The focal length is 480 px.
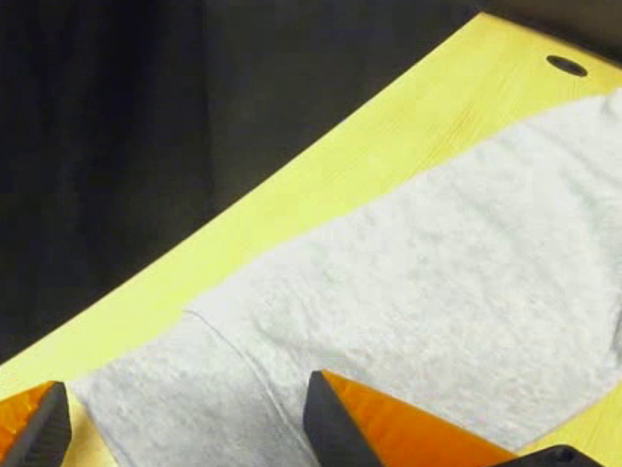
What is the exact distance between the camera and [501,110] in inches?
12.55

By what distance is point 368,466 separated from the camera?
100mm

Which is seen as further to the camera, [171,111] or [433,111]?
[171,111]

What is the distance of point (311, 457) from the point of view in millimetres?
138

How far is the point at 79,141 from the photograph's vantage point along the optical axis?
0.481m

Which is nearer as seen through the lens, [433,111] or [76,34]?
[433,111]

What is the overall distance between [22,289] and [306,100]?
507mm

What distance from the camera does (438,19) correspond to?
583mm

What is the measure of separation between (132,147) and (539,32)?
0.586 metres

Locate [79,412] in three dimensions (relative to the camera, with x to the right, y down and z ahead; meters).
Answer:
(-0.074, 0.073, 0.137)

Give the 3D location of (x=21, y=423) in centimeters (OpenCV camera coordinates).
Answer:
(-7.2, 6.1, 9.8)

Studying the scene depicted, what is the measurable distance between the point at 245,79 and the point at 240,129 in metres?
0.098

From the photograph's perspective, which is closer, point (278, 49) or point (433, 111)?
point (433, 111)

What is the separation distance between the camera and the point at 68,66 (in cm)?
42.0

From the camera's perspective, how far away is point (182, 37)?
22.57 inches

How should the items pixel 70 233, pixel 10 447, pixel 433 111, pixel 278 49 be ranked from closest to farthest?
pixel 10 447
pixel 433 111
pixel 70 233
pixel 278 49

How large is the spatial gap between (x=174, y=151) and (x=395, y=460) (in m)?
0.605

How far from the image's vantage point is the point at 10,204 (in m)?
0.427

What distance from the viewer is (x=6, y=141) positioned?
388mm

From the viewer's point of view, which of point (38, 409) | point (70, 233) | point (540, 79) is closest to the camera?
point (38, 409)

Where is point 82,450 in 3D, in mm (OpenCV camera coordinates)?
(-70, 86, 129)

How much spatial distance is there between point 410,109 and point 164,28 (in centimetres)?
40.7

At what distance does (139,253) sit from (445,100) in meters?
0.488
